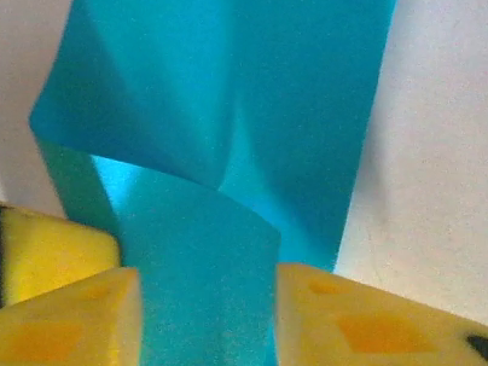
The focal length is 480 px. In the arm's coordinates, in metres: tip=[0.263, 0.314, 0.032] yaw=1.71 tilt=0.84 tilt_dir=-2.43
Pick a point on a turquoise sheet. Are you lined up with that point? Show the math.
Turquoise sheet: at (201, 115)
Spot straight below the gripper: (246, 280)
Offset right in the image ≈ -0.010 m
Offset up in the image ≈ 0.040 m
Image right, in the arm's axes = (cos(yaw), sin(yaw)) = (cos(1.71), sin(1.71)) = (-0.139, 0.990)
Image up, in the arm's axes = (-sin(yaw), cos(yaw)) = (-0.990, -0.139)
Move = offset right * image right + offset up * image up = -0.010 * (-0.139, 0.990) + 0.040 * (-0.990, -0.139) = (-0.038, -0.015) m
Goal = tip + move = (0.263, 0.314) + (-0.038, -0.015) = (0.225, 0.299) m
Length of the move = sqrt((-0.038)^2 + (-0.015)^2) = 0.041 m
Lined up (within 0.02 m)? 0.041 >= 0.02, so no
